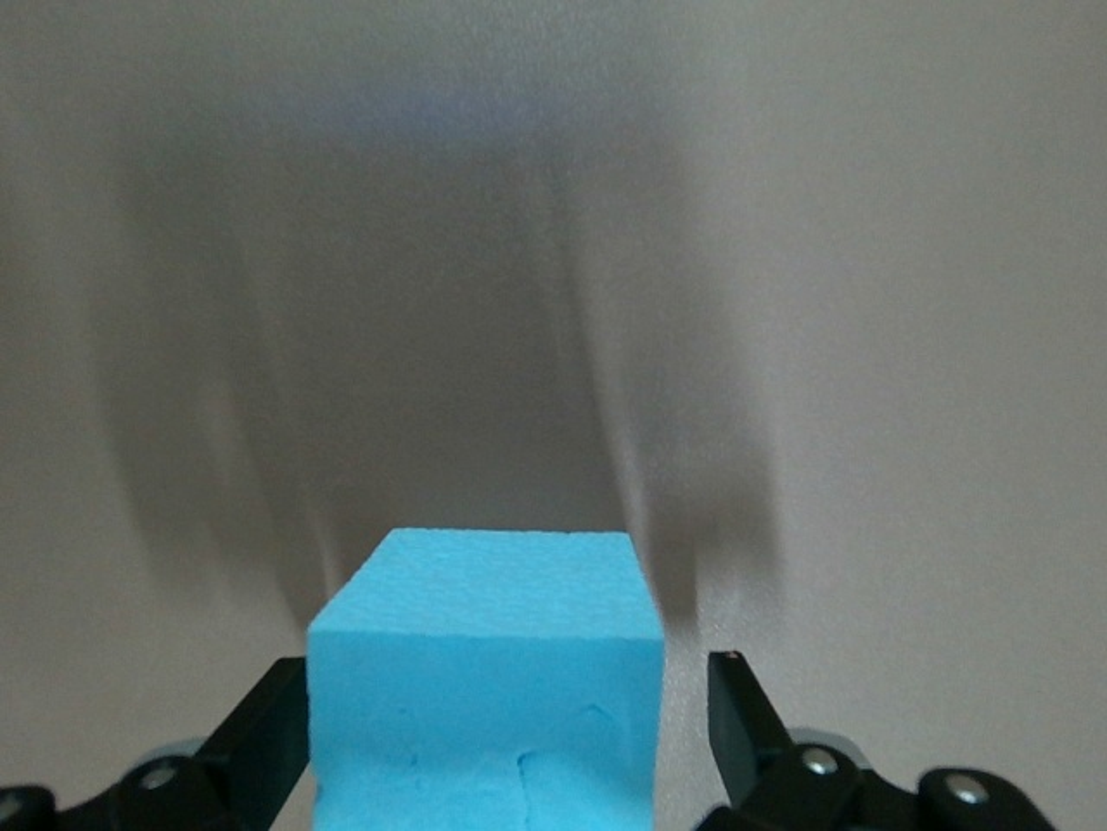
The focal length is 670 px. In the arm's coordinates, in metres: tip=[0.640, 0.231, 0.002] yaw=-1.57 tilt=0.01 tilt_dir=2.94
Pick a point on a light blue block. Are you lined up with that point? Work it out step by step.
Light blue block: pixel (486, 665)
Where the gripper would land: (513, 662)
Error right in the image: about 0.000 m
Error up in the image: about 0.028 m
Image right, in the arm's axes = (cos(yaw), sin(yaw)) = (cos(-1.57), sin(-1.57)) = (0.001, -1.000)
Image up, in the arm's axes = (-sin(yaw), cos(yaw)) = (1.000, 0.001)
Move = error right * image right + error up * image up = 0.000 * (0.001, -1.000) + 0.028 * (1.000, 0.001) = (0.028, 0.000) m
New position = tip + move = (0.640, 0.231) + (0.028, 0.000) = (0.668, 0.231) m
Length of the move = sqrt(0.028^2 + 0.000^2) = 0.028 m
Lined up (within 0.02 m)? 0.028 >= 0.02, so no
